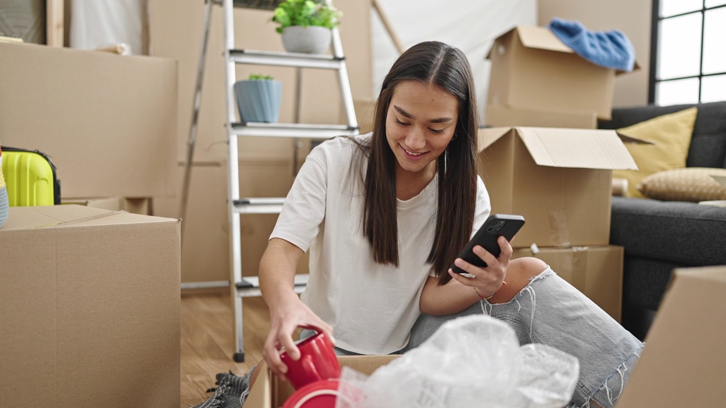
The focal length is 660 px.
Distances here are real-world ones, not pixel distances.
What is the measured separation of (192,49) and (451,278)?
1884mm

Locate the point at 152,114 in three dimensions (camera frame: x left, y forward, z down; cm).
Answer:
(62, 195, -26)

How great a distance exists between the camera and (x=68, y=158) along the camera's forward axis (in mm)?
1805

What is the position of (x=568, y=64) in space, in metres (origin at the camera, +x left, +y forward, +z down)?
(-0.76, 2.40, -0.51)

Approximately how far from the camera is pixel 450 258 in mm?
1228

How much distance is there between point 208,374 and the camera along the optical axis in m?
1.69

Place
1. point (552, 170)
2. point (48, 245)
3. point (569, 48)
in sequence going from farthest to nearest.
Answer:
point (569, 48), point (552, 170), point (48, 245)

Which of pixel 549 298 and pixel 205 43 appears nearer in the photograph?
pixel 549 298

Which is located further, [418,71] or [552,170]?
[552,170]

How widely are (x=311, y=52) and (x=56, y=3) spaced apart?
2.65 feet

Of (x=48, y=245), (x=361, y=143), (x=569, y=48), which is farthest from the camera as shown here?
(x=569, y=48)

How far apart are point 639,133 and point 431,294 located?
1.64 metres

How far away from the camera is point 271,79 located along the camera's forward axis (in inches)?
80.2

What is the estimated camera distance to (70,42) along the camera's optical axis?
2.47 m

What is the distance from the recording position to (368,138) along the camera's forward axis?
128cm

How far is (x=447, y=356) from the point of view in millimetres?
668

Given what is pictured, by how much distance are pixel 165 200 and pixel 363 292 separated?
1.69 metres

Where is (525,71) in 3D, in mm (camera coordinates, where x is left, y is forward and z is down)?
(-587, 2365, -478)

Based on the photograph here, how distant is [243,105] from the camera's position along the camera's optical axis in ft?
6.62

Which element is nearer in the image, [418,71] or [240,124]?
[418,71]

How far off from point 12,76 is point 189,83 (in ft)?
3.37

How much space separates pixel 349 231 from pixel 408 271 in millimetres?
135

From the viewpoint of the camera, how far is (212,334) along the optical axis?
2099 mm
